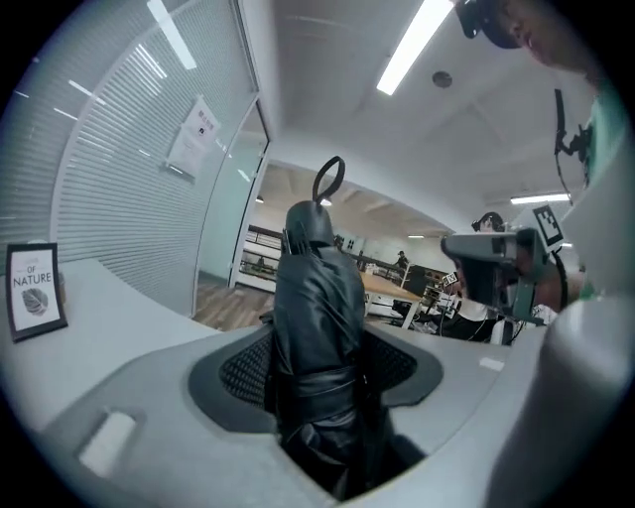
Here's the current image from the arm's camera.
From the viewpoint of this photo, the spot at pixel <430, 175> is 2.45 metres away.
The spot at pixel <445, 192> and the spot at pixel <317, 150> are 2.86 metres apart.
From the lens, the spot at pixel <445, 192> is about 2.53 metres away.
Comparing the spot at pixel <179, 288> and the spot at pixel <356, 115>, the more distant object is the spot at pixel <356, 115>.
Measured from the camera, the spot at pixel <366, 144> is 2.29 metres away.
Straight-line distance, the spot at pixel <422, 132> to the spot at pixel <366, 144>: 1.21 metres.
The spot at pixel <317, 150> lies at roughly 2.24 metres from the camera.
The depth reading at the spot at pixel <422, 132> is 2.06 metres.
